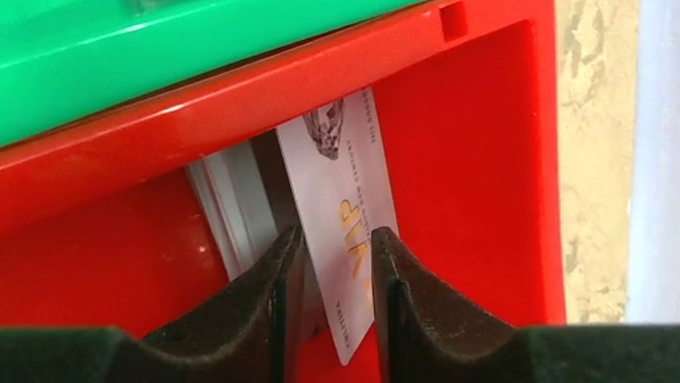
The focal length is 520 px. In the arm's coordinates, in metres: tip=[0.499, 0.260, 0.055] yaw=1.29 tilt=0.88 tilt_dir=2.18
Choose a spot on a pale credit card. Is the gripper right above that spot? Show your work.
Pale credit card: pixel (334, 157)
Where the gripper would land: (332, 233)
Offset right in the picture ≈ 0.004 m
Offset up in the picture ≈ 0.022 m
Picture right, in the arm's axes = (cos(yaw), sin(yaw)) = (cos(1.29), sin(1.29)) = (0.277, 0.961)
Picture up, in the arm's axes = (-sin(yaw), cos(yaw)) = (-0.961, 0.277)
Move = offset right · picture right + offset up · picture up = 0.004 · (0.277, 0.961) + 0.022 · (-0.961, 0.277) = (-0.020, 0.010) m
Goal = tip + move = (0.499, 0.260) + (-0.020, 0.010) = (0.479, 0.270) m
Length of the move = √((-0.020)² + 0.010²) = 0.022 m
Lined up (within 0.02 m)? 0.022 ≥ 0.02, so no
